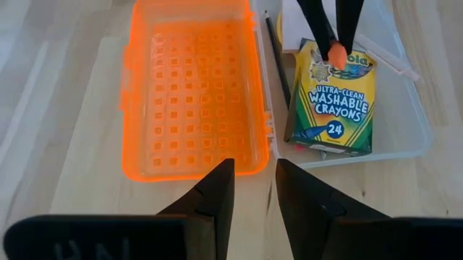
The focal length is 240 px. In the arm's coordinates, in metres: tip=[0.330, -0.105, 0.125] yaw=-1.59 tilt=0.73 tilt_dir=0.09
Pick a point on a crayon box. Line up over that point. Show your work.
Crayon box: pixel (334, 97)
Where the gripper would land: (257, 201)
Offset right in the picture ≈ 0.073 m
Offset up in the picture ≈ 0.085 m
Picture right, in the arm's axes = (cos(yaw), sin(yaw)) = (cos(-1.59), sin(-1.59)) = (-0.019, -1.000)
Picture up, in the arm's axes = (-sin(yaw), cos(yaw)) = (1.000, -0.019)
Move = offset right × picture right + offset up × picture up = 0.073 × (-0.019, -1.000) + 0.085 × (1.000, -0.019) = (0.084, -0.075) m
Target = tip + move = (0.330, -0.105) + (0.084, -0.075) = (0.414, -0.180) m
Distance to move = √(0.084² + (-0.075)²) = 0.113 m
Lined up before the move (within 0.02 m)? 0.113 ≥ 0.02, so no
